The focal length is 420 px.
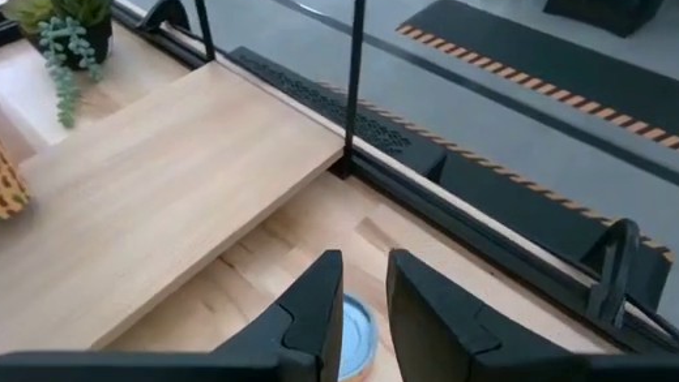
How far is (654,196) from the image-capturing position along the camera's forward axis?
1.559 m

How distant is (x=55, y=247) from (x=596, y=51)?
8.392ft

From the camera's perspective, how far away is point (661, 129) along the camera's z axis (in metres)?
1.805

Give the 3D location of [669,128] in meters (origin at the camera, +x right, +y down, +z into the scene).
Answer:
(1.388, -0.264, 1.812)

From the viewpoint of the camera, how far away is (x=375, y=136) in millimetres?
861

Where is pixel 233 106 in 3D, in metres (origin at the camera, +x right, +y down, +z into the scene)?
(-0.105, -0.083, 0.415)

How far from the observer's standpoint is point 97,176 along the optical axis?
350 millimetres

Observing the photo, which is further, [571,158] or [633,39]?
[633,39]

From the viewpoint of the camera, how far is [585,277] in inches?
13.40

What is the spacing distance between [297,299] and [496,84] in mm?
2130

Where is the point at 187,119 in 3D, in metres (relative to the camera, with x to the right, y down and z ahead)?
(-0.146, -0.069, 0.402)

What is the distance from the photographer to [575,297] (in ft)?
1.082

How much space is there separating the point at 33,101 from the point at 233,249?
337 mm

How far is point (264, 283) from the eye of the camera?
0.339m

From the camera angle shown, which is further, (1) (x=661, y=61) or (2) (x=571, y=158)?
(1) (x=661, y=61)

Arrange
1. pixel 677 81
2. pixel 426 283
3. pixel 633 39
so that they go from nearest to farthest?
1. pixel 426 283
2. pixel 677 81
3. pixel 633 39

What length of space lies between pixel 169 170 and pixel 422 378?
327 mm

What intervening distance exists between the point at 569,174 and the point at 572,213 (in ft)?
0.790

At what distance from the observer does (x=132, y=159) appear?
1.197 ft

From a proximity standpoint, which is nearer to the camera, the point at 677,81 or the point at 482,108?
the point at 482,108

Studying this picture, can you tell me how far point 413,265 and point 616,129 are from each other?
2.075 metres

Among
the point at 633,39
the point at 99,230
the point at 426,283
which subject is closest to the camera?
the point at 426,283

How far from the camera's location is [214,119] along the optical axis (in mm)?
402
